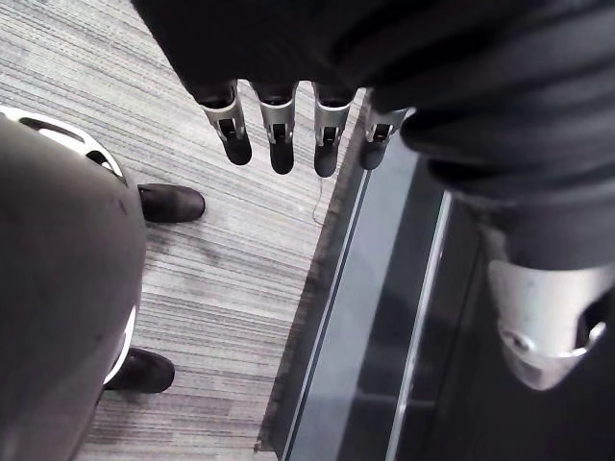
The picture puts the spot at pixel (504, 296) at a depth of 4in.
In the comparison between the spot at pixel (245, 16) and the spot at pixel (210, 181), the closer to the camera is the spot at pixel (245, 16).
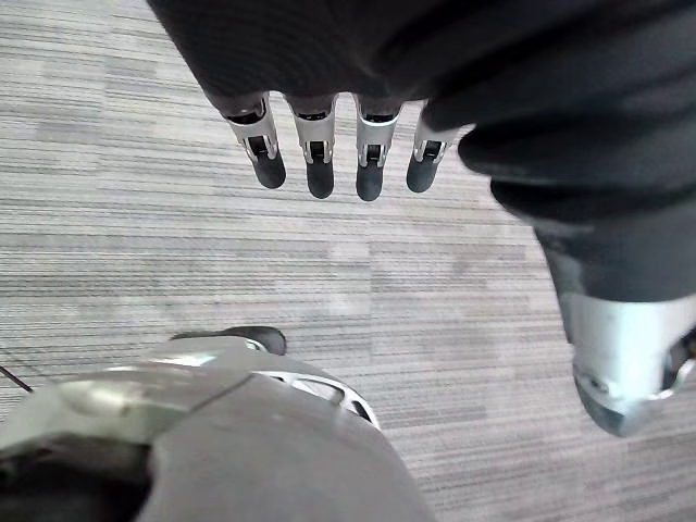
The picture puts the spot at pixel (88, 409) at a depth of 4in.
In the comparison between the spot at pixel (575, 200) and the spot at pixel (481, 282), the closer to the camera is the spot at pixel (575, 200).
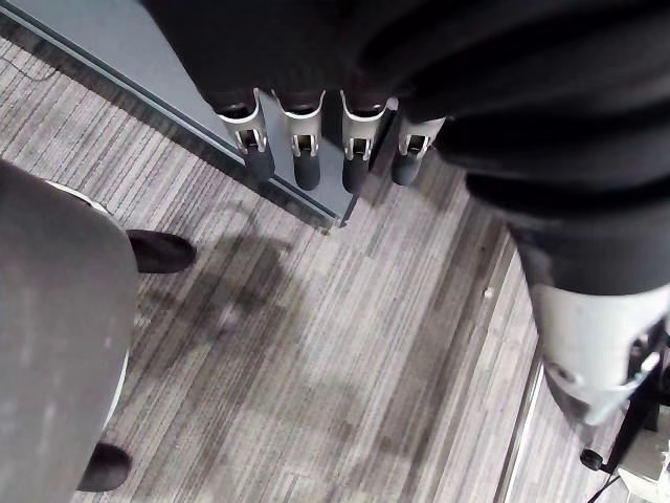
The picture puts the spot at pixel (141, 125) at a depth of 21in.
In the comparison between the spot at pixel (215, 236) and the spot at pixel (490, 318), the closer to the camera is the spot at pixel (215, 236).
